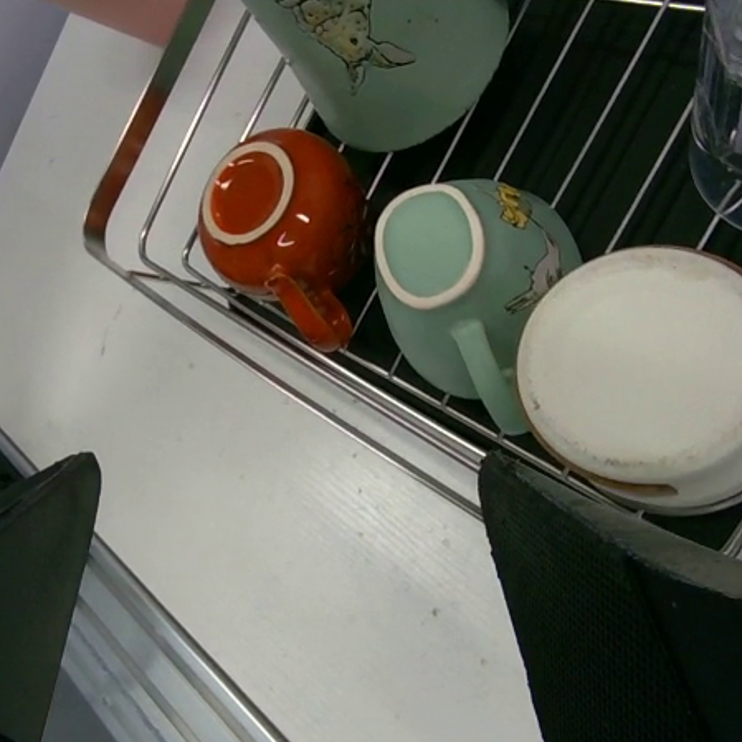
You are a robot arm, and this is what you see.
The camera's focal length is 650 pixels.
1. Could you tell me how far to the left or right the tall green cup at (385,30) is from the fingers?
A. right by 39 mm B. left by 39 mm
A
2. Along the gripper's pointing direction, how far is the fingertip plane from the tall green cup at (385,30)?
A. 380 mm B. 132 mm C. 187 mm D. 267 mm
C
